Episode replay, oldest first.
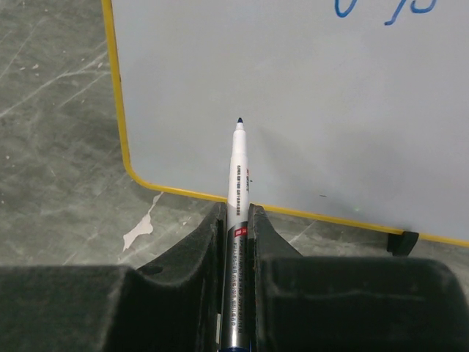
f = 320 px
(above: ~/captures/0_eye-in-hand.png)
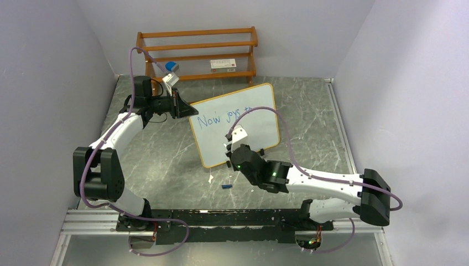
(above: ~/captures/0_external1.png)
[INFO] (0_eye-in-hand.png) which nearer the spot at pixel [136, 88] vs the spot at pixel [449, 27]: the spot at pixel [449, 27]
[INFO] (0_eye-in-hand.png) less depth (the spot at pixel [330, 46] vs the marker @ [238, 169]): the marker @ [238, 169]
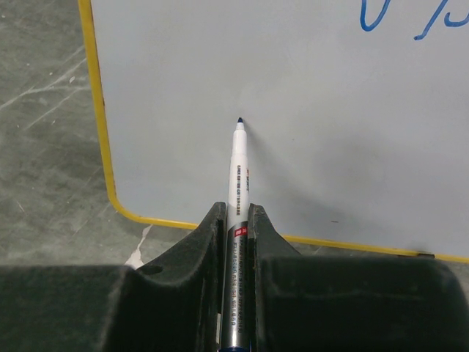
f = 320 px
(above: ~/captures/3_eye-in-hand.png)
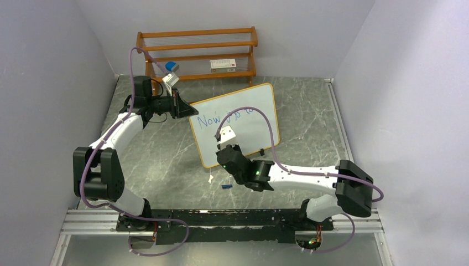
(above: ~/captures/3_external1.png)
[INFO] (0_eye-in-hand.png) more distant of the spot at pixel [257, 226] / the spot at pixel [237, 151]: the spot at pixel [237, 151]
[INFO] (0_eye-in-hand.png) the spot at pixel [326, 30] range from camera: 7.4 inches
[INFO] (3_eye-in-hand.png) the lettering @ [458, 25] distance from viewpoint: 6.0 inches
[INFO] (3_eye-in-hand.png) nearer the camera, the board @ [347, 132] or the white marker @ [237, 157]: the white marker
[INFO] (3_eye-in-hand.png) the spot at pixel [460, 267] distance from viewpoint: 11.3 inches
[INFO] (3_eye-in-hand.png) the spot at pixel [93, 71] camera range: 7.3 inches
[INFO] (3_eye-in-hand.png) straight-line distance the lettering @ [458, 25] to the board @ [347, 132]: 3.1 inches
